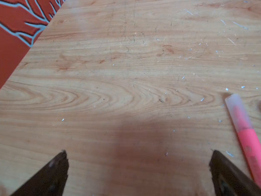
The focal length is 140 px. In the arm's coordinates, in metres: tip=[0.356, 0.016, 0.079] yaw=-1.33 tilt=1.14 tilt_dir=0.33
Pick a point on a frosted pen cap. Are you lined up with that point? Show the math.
Frosted pen cap: pixel (236, 109)
Spot straight below the gripper: (147, 173)
Gap right in the image ~ 0.100 m
Gap up in the image ~ 0.050 m
Image right, in the arm's axes = (cos(yaw), sin(yaw)) = (cos(-1.33), sin(-1.33)) = (0.238, -0.971)
Image up, in the arm's axes = (-sin(yaw), cos(yaw)) = (0.971, 0.238)
Move = gap right * image right + gap up * image up = 0.100 * (0.238, -0.971) + 0.050 * (0.971, 0.238) = (0.072, -0.085) m
Target = tip + move = (0.356, 0.016) + (0.072, -0.085) = (0.428, -0.069) m
Length of the move = sqrt(0.072**2 + (-0.085)**2) = 0.111 m
Lined up (within 0.02 m)? 0.111 >= 0.02, so no
